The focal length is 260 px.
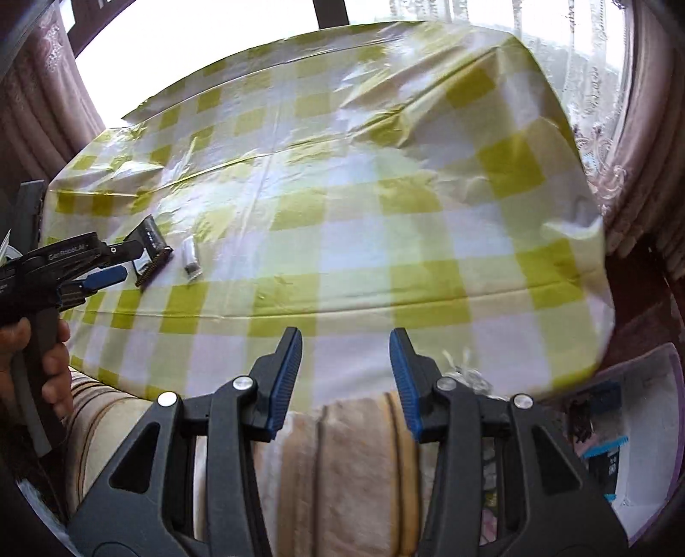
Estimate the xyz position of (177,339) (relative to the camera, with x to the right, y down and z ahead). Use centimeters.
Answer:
(-15.6, 6.7, 20.1)

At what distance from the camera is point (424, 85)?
0.825 feet

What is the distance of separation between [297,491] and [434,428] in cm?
7.4

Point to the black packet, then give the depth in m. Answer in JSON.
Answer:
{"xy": [149, 249], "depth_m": 0.265}

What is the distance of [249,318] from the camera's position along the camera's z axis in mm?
202

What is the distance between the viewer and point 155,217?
1.092ft

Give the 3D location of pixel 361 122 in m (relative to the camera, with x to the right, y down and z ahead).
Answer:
(0.020, -0.195, 0.318)

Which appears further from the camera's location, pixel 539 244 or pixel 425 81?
pixel 425 81

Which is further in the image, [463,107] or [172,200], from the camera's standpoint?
[172,200]

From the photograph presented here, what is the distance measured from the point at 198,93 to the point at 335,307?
0.563 m

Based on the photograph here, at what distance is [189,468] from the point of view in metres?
0.051

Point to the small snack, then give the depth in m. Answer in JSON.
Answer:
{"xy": [191, 259], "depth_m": 0.241}

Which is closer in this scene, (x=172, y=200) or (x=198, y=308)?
(x=198, y=308)

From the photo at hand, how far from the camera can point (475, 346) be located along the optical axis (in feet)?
0.517

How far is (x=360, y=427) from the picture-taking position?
10.8 centimetres

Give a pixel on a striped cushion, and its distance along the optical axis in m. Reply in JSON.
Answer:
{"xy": [342, 450], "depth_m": 0.098}

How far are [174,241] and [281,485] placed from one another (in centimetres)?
30.2

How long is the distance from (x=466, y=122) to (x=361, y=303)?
0.213 meters

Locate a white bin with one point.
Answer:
(642, 433)

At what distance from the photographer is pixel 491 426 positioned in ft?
0.206

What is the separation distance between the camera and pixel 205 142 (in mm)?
389
